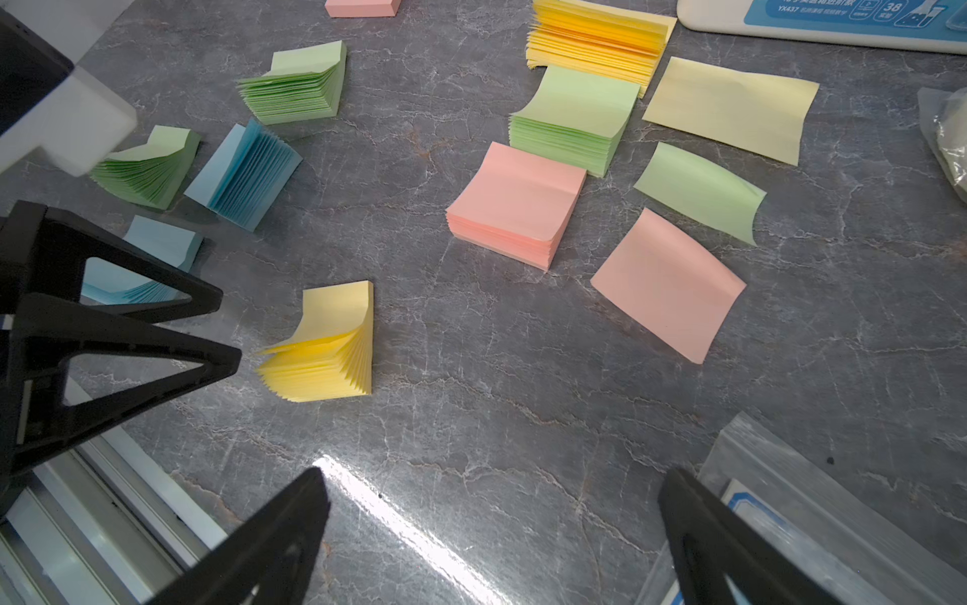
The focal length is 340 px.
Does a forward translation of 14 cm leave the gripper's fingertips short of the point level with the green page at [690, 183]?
yes
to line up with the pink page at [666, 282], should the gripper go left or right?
right
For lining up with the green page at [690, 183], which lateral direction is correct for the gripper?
right
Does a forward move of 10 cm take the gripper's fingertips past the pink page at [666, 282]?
no
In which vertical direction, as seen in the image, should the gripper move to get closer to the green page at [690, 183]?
up
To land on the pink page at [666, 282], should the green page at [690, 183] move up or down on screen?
down
